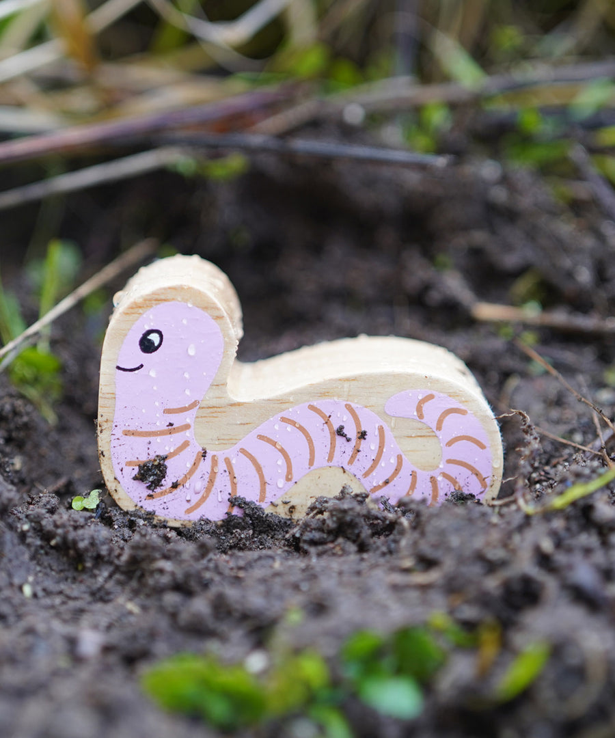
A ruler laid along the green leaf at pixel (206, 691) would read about 0.017 m.
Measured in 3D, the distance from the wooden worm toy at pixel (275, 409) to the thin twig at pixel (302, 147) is 0.090 m.
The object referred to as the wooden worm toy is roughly 0.075 m long.
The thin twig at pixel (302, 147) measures 0.003 m across.
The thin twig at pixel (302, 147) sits 0.251 m from the camera.
